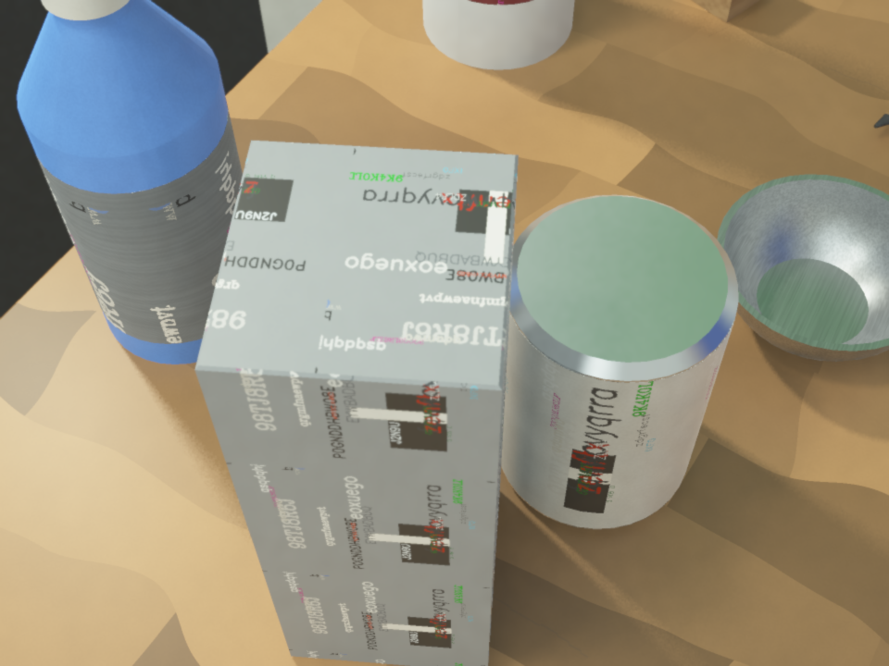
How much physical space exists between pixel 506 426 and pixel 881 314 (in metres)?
0.175

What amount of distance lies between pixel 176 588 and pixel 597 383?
0.179 metres

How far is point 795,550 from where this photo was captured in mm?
441

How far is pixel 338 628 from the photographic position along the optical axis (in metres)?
0.394

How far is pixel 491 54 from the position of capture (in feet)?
1.906

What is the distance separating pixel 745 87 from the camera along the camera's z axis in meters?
0.580

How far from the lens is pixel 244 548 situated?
1.459 ft

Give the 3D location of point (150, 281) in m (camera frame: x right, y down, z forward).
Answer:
(-0.109, -0.019, 0.446)

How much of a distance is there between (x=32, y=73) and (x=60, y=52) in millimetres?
19

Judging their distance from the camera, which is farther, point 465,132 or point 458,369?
point 465,132

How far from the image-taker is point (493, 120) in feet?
1.867

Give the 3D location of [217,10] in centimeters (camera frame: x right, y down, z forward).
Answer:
(-18.1, -25.7, 95.6)

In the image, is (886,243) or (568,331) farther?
(886,243)

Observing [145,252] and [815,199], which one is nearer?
[145,252]

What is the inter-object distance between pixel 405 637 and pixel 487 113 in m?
0.273

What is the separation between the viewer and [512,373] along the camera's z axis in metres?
0.396

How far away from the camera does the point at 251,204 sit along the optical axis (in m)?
0.296
